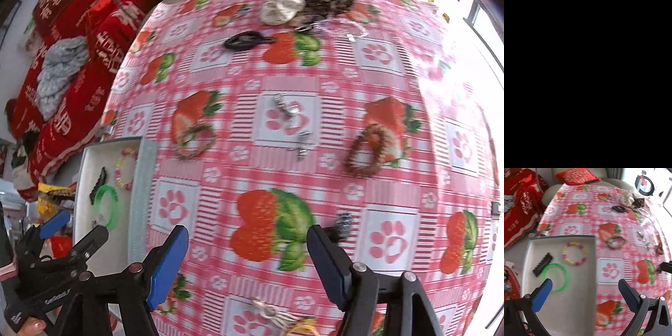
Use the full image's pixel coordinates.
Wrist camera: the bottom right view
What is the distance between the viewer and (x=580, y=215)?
284mm

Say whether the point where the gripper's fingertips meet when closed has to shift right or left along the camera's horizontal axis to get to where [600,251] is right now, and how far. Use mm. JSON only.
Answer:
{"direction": "right", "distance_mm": 40}

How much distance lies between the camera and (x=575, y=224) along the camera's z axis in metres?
0.27

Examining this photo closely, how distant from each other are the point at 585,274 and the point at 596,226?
0.16 m

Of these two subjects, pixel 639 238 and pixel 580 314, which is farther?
pixel 639 238

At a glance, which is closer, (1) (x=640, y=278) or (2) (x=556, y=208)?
(1) (x=640, y=278)

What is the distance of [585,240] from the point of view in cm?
22.1

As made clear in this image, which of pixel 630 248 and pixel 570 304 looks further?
pixel 630 248

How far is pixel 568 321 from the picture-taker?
0.484ft

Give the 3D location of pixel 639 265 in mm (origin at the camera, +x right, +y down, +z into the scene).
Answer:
(162, 39, 209)

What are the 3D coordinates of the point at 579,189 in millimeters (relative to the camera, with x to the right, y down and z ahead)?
(-51, -394, 386)

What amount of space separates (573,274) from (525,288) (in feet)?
0.54

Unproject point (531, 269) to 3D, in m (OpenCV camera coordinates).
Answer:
(-0.181, 0.054, 0.203)

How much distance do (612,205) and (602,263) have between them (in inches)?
10.57

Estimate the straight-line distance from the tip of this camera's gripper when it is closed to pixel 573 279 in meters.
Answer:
0.08

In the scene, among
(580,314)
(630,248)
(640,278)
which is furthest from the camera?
(630,248)

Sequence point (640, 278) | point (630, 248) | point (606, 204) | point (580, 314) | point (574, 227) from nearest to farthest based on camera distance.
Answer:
point (580, 314) → point (640, 278) → point (630, 248) → point (574, 227) → point (606, 204)

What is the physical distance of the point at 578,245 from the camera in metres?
0.22

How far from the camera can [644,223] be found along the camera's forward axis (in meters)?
0.28

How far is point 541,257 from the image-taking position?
21.7cm

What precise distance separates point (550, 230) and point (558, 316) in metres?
0.28

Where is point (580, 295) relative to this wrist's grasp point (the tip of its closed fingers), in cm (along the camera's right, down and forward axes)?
(-1.3, 6.7, 4.9)

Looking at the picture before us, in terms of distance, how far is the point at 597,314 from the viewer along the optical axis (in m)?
0.16

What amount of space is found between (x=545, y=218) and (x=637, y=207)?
0.45 m

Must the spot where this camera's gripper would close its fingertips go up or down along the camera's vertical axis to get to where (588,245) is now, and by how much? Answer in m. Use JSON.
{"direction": "up", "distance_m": 0.061}

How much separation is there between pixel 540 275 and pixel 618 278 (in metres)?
0.22

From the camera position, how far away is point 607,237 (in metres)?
0.24
